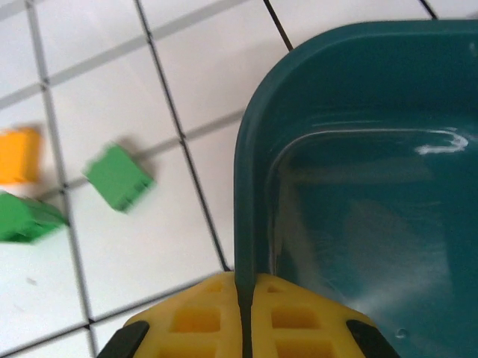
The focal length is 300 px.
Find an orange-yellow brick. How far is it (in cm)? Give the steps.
Pixel: (19, 145)
Edge pixels: (20, 129), (20, 183)
Size in pixels = 183 - 129 = 54 px
True size ≈ 4.2 cm
Depth = focal length * true size / size in pixels = 300 * 4.2 / 54 = 23.3 cm
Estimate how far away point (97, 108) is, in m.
0.237
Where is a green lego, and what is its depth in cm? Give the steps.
Pixel: (118, 179)
Edge pixels: (98, 159), (137, 198)
Size in pixels = sqrt((137 - 98)^2 + (198 - 159)^2) = 55 px
True size ≈ 3.9 cm
Depth = focal length * true size / size in pixels = 300 * 3.9 / 55 = 21.3 cm
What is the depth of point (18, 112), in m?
0.249
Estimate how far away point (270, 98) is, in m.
0.104
